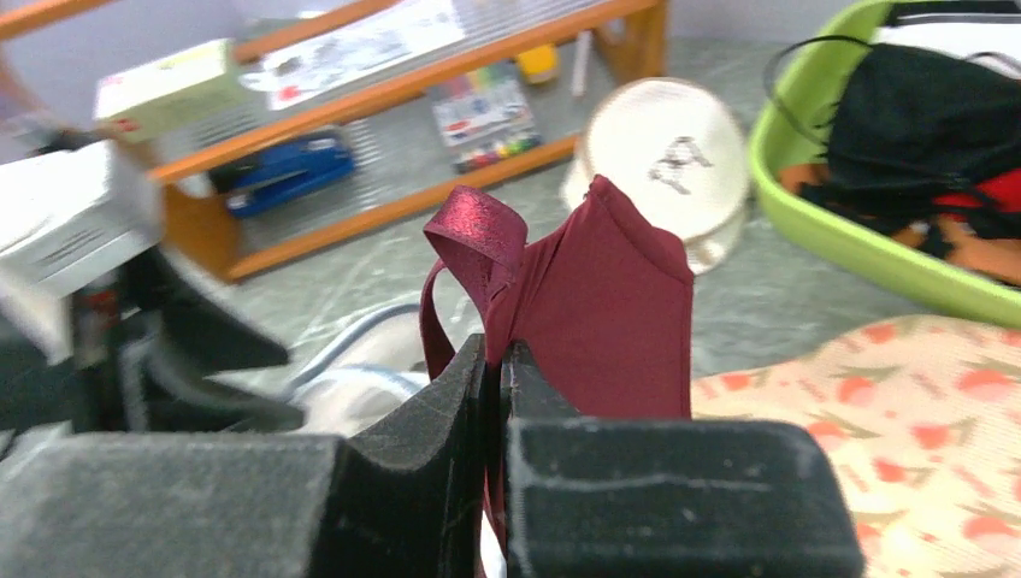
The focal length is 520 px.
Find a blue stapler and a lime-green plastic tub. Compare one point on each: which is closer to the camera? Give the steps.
Blue stapler: at (285, 171), depth ≈ 56.6 cm
Lime-green plastic tub: at (951, 289), depth ≈ 36.9 cm
Compare the depths: 36.9 < 56.6
Closer: lime-green plastic tub
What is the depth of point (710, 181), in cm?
46.8
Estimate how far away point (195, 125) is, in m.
0.457
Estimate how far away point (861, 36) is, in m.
0.468
